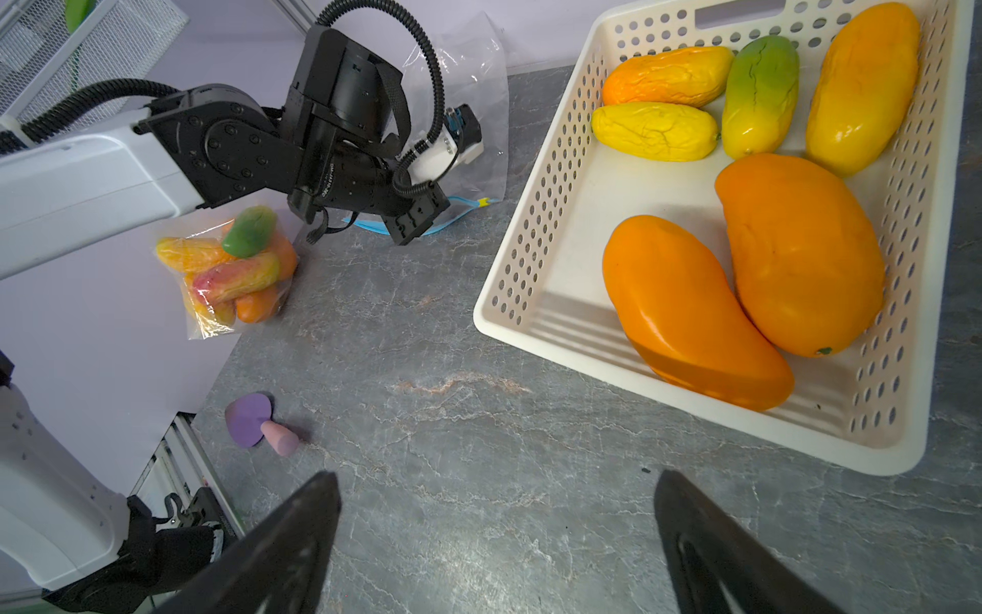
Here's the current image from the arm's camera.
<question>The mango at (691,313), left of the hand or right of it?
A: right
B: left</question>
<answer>A</answer>
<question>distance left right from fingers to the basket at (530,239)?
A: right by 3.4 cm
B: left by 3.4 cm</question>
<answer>A</answer>
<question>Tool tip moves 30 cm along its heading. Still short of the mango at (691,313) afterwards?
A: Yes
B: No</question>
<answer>B</answer>
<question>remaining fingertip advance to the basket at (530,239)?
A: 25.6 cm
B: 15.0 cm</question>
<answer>A</answer>
